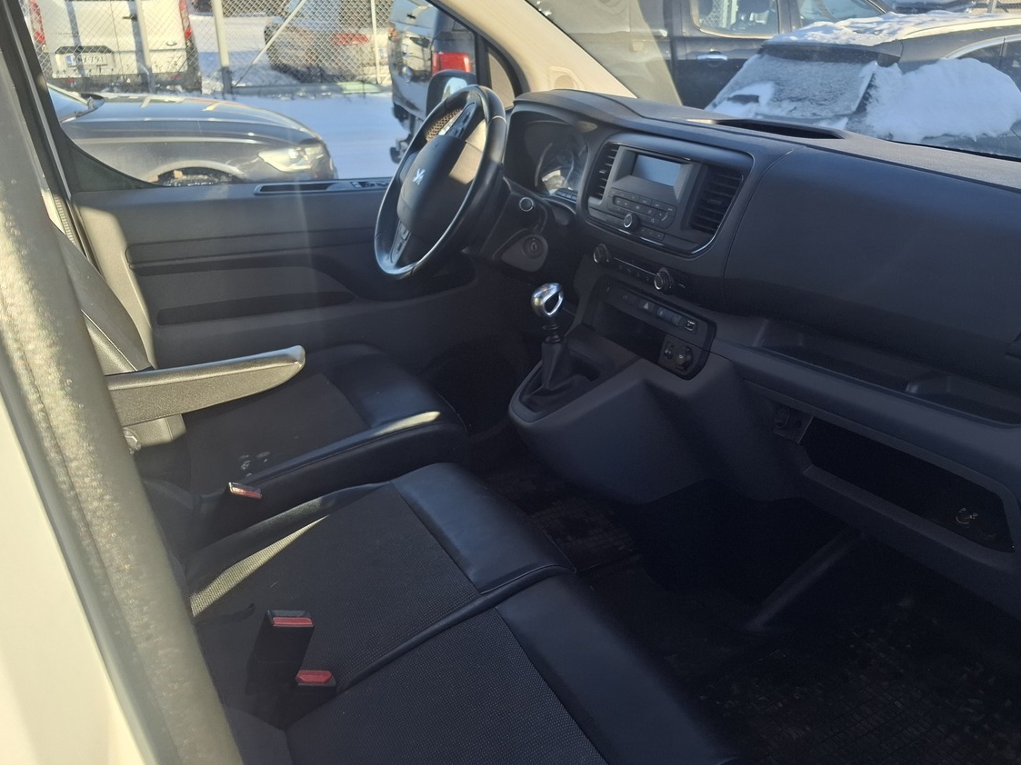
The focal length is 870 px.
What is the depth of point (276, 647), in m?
1.03
